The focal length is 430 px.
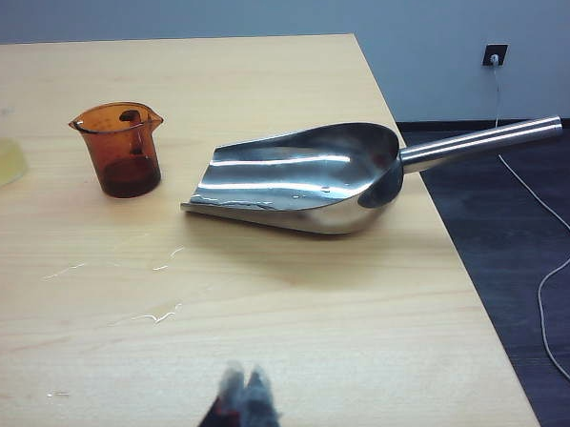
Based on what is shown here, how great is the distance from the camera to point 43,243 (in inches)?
12.67

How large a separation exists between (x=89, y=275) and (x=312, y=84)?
0.38 m

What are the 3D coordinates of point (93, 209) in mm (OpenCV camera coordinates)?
(-155, -3, 354)

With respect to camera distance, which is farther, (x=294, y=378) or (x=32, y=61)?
(x=32, y=61)

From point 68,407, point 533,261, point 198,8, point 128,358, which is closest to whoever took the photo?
point 68,407

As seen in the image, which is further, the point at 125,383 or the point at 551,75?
the point at 551,75

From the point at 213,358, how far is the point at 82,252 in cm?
13.9

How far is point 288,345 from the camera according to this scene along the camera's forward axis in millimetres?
246

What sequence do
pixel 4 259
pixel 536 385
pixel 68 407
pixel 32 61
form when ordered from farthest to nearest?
pixel 536 385
pixel 32 61
pixel 4 259
pixel 68 407

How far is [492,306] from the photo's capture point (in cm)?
124.5

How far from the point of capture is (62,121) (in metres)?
0.49

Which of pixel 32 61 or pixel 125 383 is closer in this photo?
pixel 125 383

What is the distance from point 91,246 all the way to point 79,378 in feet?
0.36

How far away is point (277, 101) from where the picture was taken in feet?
1.70

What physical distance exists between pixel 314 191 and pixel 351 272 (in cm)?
8.0

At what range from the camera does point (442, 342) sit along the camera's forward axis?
24.4cm

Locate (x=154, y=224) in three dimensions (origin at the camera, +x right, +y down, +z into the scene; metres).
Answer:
(-0.101, 0.008, 0.336)

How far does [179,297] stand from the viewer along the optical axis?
276mm

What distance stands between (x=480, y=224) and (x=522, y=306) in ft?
1.22

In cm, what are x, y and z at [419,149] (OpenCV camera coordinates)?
(9.4, -4.5, 30.2)

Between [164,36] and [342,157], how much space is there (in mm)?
1476

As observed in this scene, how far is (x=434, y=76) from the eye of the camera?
1859 millimetres

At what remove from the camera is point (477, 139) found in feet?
0.94
